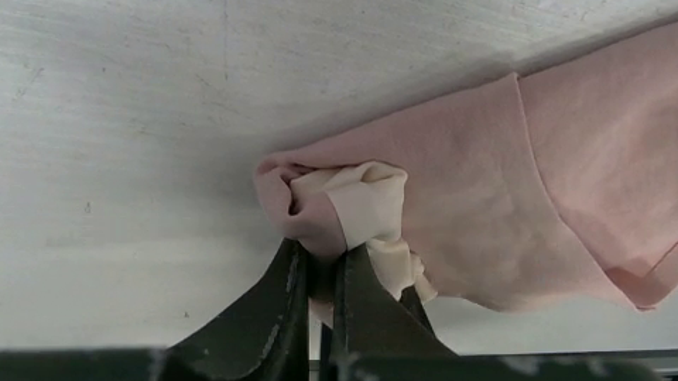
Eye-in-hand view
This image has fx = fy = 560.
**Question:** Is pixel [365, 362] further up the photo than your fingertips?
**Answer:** no

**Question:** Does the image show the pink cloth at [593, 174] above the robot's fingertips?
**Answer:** yes

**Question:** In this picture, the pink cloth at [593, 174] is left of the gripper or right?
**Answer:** right

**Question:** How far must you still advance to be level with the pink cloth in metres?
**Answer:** about 0.013 metres

